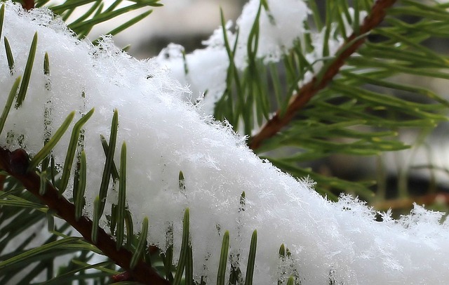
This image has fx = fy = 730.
For my lab report, what is the width of the green pine needle seen at (51, 142)? Use millimeters. No need to be exact. Leave out the unit.
=> 2
From the camera, how far is the green pine needle seen at (51, 142)? Use millimeters. No need to be exact. Leave out the unit.
=> 177
How long is the green pine needle seen at (51, 142), measured along its longest visible side? Use millimeters. No need to be exact. Leave out the unit.
=> 18
